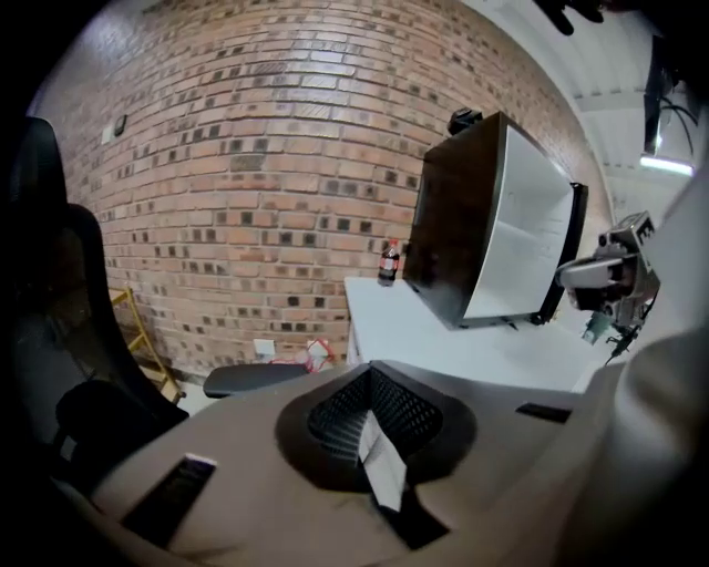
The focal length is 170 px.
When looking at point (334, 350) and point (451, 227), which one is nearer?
point (451, 227)

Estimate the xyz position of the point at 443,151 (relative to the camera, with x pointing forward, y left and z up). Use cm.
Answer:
(38.9, -22.5, 37.4)

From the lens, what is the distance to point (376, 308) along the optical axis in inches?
17.05

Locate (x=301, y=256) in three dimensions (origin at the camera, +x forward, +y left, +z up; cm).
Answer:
(54.5, 21.9, 7.9)

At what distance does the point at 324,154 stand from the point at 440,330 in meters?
0.596

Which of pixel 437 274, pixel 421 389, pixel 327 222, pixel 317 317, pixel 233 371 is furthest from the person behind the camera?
pixel 317 317

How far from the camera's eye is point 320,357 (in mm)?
722

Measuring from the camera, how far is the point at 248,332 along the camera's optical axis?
60.5 cm

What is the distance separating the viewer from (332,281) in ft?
1.982

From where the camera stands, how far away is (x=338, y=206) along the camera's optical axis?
51.0 cm

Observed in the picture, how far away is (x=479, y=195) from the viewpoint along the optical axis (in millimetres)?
283

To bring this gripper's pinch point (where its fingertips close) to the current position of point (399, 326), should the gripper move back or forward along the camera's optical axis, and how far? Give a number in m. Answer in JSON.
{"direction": "forward", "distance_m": 0.264}

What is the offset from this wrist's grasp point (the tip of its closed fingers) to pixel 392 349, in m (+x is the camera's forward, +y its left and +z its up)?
(0.192, -0.043, -0.080)

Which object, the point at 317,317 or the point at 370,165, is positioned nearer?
the point at 370,165

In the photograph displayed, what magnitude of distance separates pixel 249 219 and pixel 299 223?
16.8 centimetres

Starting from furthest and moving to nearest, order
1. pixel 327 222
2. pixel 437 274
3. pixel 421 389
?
pixel 327 222
pixel 437 274
pixel 421 389

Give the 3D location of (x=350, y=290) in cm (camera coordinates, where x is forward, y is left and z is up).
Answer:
(51.2, 4.7, -3.5)

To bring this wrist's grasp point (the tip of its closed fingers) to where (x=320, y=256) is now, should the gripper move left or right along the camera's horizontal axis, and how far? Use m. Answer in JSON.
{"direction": "left", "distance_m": 0.164}

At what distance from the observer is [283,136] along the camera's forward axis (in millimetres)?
385

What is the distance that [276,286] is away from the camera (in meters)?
0.564

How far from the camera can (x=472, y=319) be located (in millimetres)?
344

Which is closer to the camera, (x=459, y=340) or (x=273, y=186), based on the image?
(x=459, y=340)

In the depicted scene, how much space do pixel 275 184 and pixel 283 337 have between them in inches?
23.01

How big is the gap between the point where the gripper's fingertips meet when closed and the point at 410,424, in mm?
50

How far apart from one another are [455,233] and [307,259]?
458 millimetres

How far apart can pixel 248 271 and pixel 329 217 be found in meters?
0.345

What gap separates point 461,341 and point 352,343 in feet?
1.164
